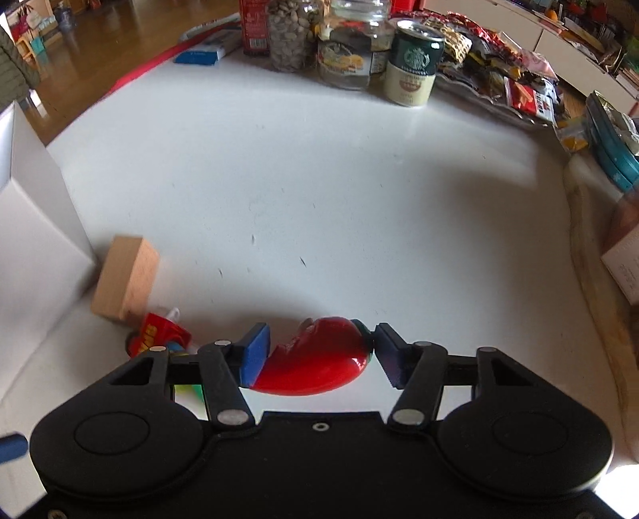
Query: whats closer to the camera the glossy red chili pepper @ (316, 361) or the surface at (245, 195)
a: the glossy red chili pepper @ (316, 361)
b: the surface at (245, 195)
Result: a
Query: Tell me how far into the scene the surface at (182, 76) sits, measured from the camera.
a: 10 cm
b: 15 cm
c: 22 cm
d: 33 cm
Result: d
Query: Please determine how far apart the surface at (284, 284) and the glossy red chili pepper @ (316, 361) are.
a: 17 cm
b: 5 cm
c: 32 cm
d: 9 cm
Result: d
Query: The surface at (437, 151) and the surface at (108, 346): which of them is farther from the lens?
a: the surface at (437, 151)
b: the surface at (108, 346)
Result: a
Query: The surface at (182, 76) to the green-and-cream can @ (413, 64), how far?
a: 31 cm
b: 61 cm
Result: a
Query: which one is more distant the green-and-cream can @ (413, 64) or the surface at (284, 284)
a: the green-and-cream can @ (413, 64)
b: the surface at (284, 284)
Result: a
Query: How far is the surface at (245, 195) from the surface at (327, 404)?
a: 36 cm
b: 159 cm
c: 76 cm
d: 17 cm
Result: d
